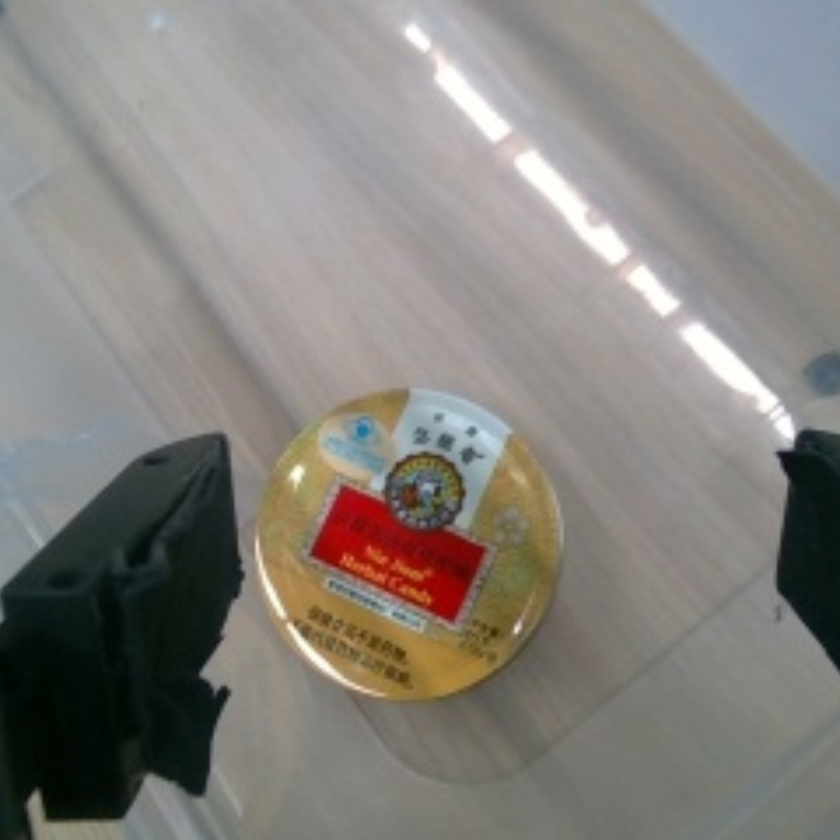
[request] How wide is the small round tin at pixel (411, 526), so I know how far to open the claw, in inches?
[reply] 2.7 inches
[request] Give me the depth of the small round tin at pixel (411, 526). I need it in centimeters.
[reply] 17.1 centimeters
